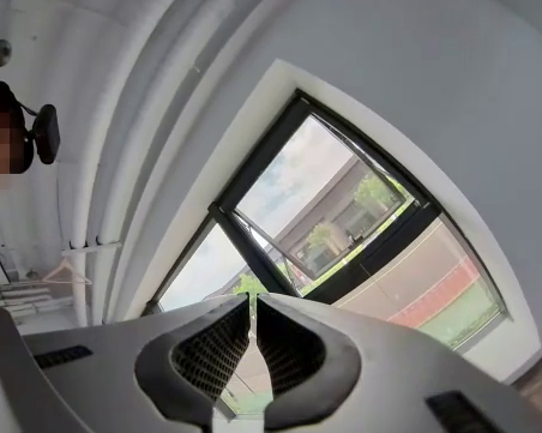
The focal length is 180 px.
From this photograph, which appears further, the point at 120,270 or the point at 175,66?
the point at 120,270

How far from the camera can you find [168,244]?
1.190m

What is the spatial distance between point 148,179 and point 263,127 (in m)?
0.767

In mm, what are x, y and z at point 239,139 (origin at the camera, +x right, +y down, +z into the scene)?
(-166, -413, 906)

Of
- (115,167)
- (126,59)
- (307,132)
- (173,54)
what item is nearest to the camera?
(126,59)

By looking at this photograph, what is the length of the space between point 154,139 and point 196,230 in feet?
2.538

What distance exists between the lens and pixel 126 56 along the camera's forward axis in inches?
15.56

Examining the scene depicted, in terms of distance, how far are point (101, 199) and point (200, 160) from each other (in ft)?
2.266

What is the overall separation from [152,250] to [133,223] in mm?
243

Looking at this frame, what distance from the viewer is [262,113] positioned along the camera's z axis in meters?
0.862

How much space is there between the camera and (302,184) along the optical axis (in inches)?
44.51

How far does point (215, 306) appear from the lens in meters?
0.089

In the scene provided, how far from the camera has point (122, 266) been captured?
1360mm

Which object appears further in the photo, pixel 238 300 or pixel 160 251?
pixel 160 251

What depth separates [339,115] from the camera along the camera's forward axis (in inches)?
31.55

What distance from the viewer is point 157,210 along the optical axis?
1.092m

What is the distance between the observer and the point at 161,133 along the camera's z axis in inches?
31.03

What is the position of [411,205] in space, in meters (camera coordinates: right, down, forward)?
(0.650, -0.041, 0.731)

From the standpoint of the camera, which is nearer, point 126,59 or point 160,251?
point 126,59

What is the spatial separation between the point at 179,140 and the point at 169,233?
0.607m

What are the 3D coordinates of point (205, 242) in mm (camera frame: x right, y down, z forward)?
(-539, 225, 1433)

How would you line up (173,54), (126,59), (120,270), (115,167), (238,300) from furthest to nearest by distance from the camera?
(120,270)
(115,167)
(173,54)
(126,59)
(238,300)

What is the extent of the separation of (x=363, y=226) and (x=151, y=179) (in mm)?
1368
